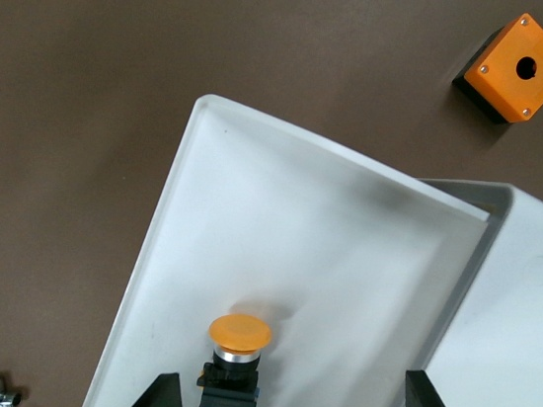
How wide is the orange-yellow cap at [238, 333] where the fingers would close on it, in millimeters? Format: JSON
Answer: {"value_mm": 36}
